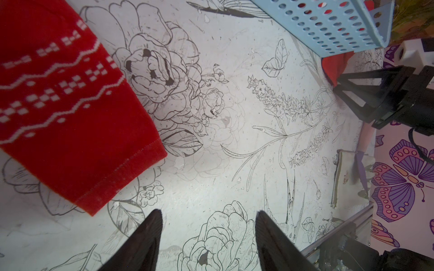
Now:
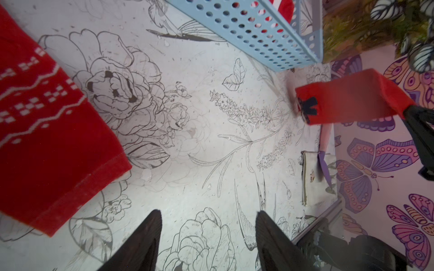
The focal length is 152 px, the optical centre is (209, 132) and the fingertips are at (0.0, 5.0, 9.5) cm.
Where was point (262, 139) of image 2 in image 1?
[297, 134]
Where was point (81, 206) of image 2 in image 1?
[119, 190]
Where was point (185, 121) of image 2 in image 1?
[220, 109]
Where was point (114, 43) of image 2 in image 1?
[153, 17]
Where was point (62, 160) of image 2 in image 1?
[102, 142]
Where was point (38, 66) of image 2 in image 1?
[80, 41]
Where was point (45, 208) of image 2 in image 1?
[88, 189]
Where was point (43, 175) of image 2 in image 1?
[85, 156]
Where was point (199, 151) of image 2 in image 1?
[232, 142]
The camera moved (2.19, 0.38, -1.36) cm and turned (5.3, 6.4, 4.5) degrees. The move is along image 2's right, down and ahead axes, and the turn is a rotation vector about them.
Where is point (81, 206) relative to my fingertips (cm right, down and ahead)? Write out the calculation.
Match in image 1: (119, 190)
Lens distortion: small
Without the rotation = (119, 190) rotated by (-5.3, -6.4, -4.5) degrees = (96, 221)
Disparity in x = 96 - 81 = 15 px
Pixels from centre = 96 - 209 = -113 px
Depth = (focal length * move right - pixels from centre * move ahead) / disparity = (152 * 2.19 - (-113) * (-1.36)) / 15 = (332.88 - 153.68) / 15 = 179.2 / 15 = 11.9 cm
Right of the camera: about -10.0 cm
Down from the camera: about 5.5 cm
Offset = (right, down, depth) - fingertips = (-10.0, 5.5, 11.9) - (0.0, 5.0, 9.5) = (-10.0, 0.5, 2.4) cm
Is that point where the fingertips would close? no
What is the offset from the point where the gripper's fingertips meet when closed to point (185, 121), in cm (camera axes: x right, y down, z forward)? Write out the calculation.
Match in image 1: (220, 109)
Lens distortion: small
Without the rotation = (220, 109) rotated by (-5.3, -6.4, -4.5) degrees = (202, 123)
Disparity in x = 202 - 185 = 17 px
Pixels from centre = 202 - 209 = -7 px
Depth = (focal length * move right - pixels from centre * move ahead) / disparity = (152 * 2.19 - (-7) * (-1.36)) / 17 = (332.88 - 9.52) / 17 = 323.36 / 17 = 19.0 cm
Right of the camera = (x - centre x) * depth / focal length = (185 - 209) * 19.0 / 152 = -3.0 cm
Down from the camera = (y - centre y) * depth / focal length = (121 - 132) * 19.0 / 152 = -1.4 cm
Offset = (right, down, depth) - fingertips = (-3.0, -1.4, 19.0) - (0.0, 5.0, 9.5) = (-3.0, -6.4, 9.5) cm
Is that point where the fingertips would close? no
